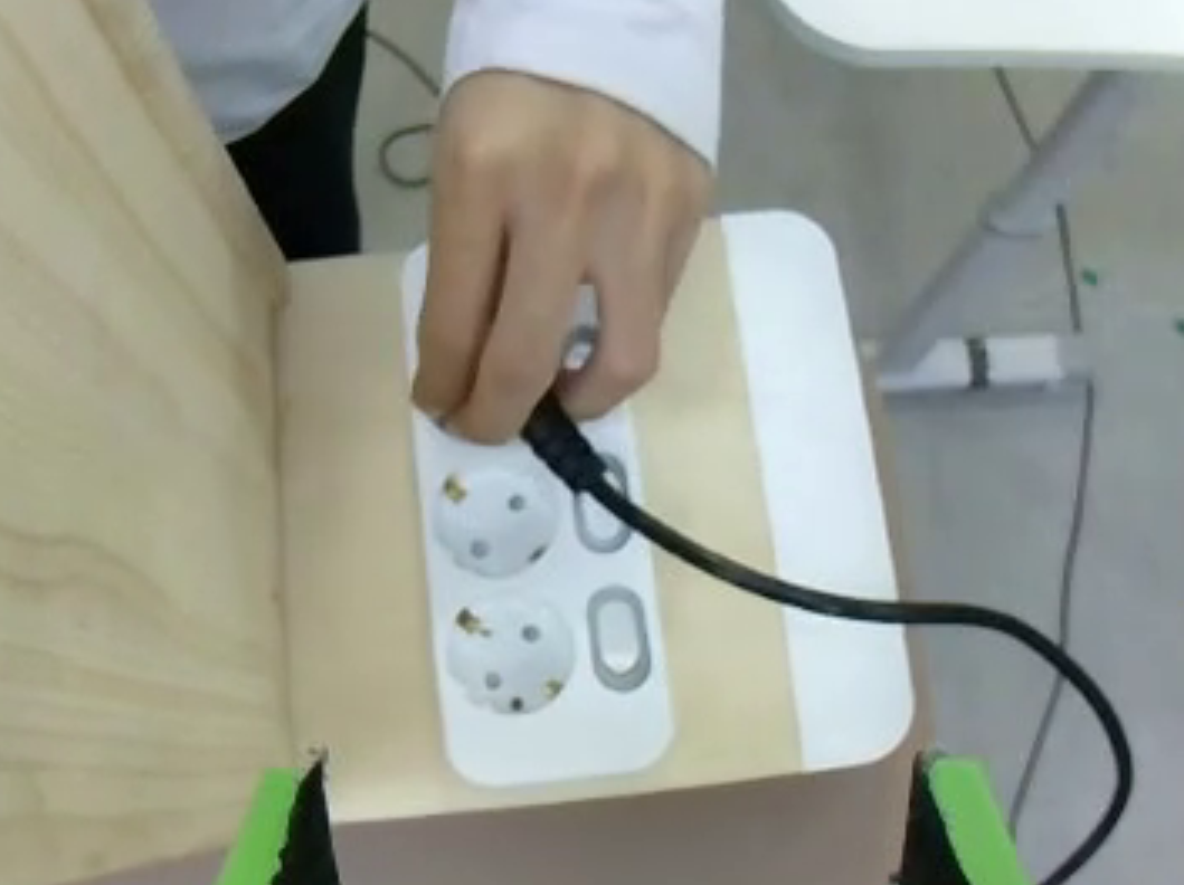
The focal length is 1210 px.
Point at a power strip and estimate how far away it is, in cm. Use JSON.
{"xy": [545, 611], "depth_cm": 35.9}
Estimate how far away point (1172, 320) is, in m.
1.44
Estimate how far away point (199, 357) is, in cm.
31.8
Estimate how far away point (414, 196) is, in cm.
150.2
